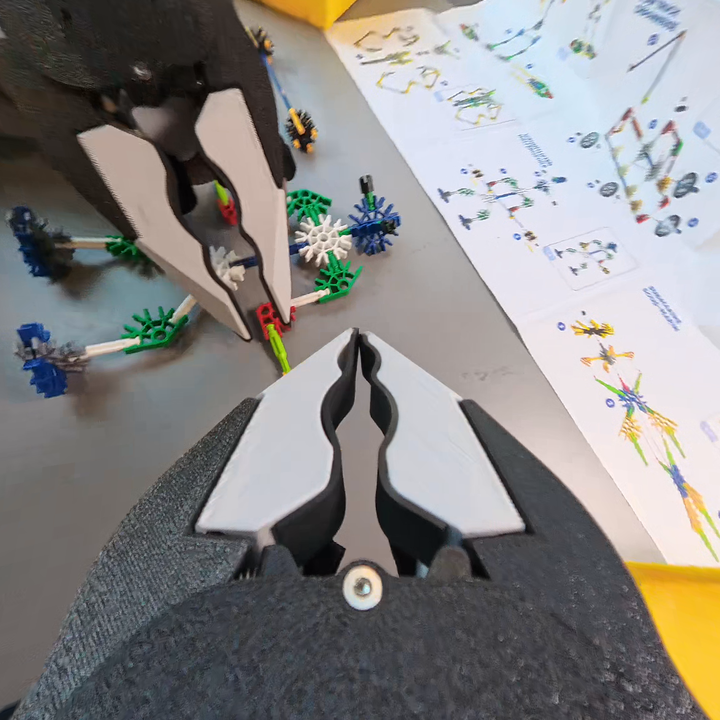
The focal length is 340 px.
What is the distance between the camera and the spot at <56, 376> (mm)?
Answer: ~175 millimetres
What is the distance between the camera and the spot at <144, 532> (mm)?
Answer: ~63 millimetres
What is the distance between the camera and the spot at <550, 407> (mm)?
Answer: ~222 millimetres
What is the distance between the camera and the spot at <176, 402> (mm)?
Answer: ~195 millimetres
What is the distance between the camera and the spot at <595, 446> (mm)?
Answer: ~215 millimetres
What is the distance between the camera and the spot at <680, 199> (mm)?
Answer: ~277 millimetres
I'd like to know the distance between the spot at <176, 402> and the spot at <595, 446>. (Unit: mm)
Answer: ~259 millimetres
